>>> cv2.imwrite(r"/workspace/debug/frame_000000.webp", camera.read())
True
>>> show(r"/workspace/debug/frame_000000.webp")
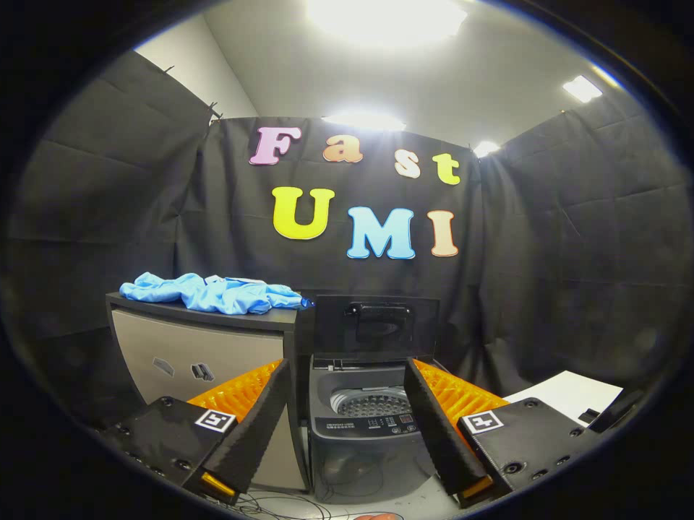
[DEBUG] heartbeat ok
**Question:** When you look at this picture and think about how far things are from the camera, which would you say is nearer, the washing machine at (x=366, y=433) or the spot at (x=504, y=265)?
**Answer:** That's the washing machine at (x=366, y=433).

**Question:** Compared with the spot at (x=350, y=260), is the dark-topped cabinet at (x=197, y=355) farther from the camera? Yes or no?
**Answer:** no

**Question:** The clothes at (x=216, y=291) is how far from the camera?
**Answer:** About 0.381 m from the camera.

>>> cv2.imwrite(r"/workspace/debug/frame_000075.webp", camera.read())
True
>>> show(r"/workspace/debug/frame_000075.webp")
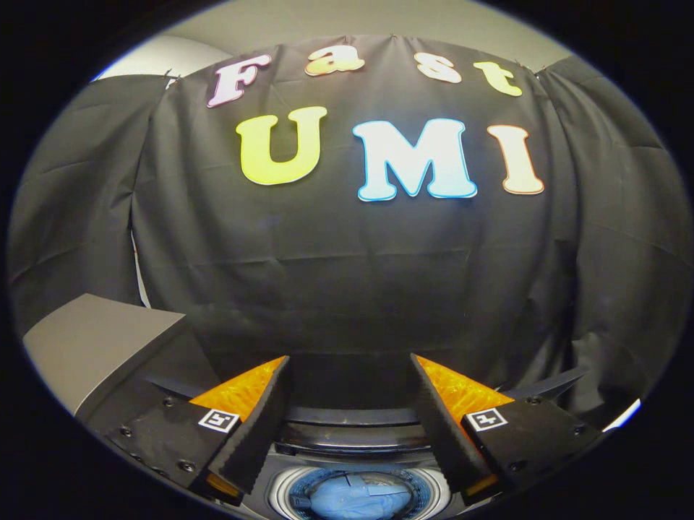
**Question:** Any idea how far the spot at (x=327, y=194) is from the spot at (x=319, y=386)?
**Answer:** Approximately 0.819 m.

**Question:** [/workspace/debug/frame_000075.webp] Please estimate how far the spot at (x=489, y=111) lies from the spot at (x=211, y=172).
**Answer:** Around 0.997 m, point to point.

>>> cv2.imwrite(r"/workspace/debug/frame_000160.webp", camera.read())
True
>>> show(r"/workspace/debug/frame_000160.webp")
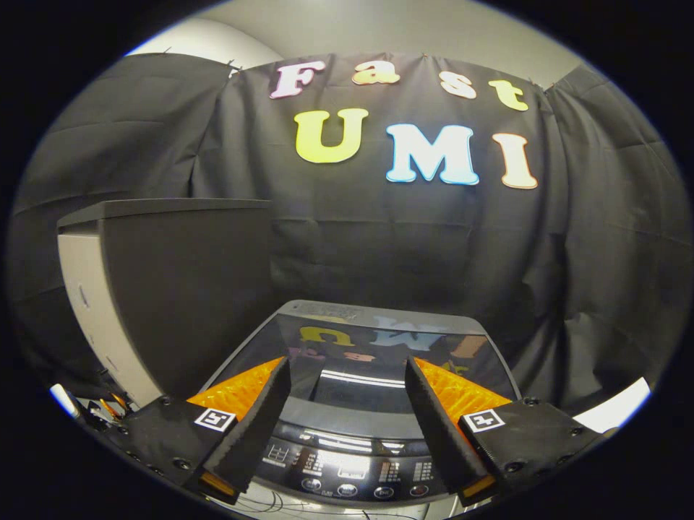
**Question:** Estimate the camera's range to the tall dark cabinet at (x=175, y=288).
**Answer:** About 0.208 m from the camera.

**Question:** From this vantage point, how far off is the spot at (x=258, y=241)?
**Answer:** Maybe 0.377 m.

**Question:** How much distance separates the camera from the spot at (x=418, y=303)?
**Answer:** It's roughly 0.882 m from the lens.

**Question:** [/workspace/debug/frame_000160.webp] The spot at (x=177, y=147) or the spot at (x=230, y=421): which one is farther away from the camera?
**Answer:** I'd go with the spot at (x=177, y=147).

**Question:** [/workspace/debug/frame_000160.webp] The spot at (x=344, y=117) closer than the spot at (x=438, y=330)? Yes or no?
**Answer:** no

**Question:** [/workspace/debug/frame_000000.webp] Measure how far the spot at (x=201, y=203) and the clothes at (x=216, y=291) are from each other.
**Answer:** Just about 0.867 m.

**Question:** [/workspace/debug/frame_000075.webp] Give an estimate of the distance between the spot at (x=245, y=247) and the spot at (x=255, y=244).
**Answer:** Roughly 0.035 m.

